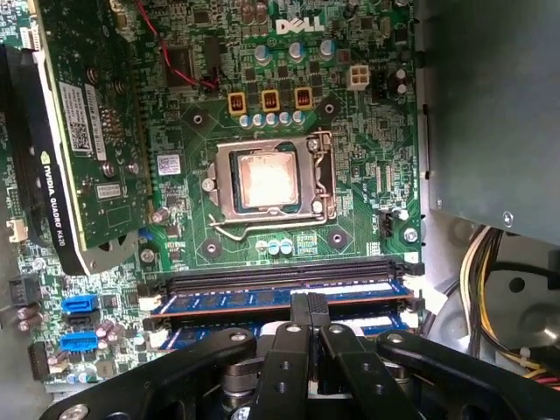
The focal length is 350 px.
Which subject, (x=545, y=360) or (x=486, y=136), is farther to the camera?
(x=545, y=360)

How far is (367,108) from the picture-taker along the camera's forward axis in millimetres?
196

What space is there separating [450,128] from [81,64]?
0.176 meters

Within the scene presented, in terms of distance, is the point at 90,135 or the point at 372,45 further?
the point at 372,45

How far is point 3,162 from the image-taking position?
0.201 meters

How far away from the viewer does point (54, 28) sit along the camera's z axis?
0.129 meters

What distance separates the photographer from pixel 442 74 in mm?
183

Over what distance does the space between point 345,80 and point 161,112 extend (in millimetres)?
106

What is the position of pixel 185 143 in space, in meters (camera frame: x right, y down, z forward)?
(-0.055, -0.041, 0.199)

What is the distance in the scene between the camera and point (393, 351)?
0.107m

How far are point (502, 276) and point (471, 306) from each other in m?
0.030

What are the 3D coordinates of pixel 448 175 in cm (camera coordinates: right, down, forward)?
(9.0, -2.0, 18.4)

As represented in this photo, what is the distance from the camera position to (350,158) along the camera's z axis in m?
0.200

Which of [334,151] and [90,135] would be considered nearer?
[90,135]

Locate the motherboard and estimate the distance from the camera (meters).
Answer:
(262, 106), 0.190 meters

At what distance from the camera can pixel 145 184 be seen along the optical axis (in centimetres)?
19.2

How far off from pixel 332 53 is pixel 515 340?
215 millimetres

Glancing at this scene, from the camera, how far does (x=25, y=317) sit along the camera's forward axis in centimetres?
20.2
